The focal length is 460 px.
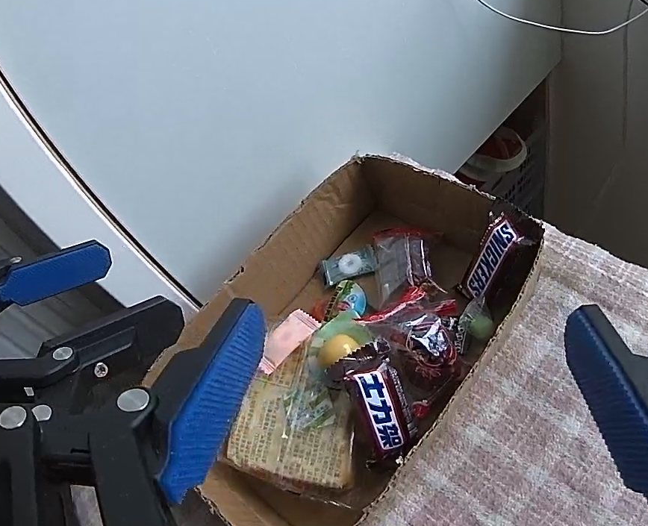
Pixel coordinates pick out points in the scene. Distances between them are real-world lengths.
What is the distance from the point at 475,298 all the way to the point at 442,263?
0.05 metres

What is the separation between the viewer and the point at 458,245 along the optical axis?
1.120ft

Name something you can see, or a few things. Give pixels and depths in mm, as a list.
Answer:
- yellow ball sweet (335, 348): 278 mm
- checked cloth (557, 498): 227 mm
- open cardboard box (275, 254): 343 mm

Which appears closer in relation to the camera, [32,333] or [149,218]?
[149,218]

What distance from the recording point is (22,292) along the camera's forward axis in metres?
0.17

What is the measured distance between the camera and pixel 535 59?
55.2 cm

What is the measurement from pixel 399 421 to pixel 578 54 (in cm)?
59.6

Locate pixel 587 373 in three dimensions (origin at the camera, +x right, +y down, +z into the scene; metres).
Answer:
(0.060, 0.028, 0.093)

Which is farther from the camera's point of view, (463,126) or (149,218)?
(463,126)

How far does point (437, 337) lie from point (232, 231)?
193mm

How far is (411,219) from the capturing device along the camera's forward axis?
365 mm

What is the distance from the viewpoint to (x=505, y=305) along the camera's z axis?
0.29 metres

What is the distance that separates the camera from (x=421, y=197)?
1.112 feet

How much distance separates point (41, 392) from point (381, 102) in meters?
0.38

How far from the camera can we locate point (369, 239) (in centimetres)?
37.4

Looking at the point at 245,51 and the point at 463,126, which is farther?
the point at 463,126

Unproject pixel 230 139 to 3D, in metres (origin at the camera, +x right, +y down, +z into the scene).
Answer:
(-0.072, -0.089, 0.332)

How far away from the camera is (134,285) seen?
33.0 cm
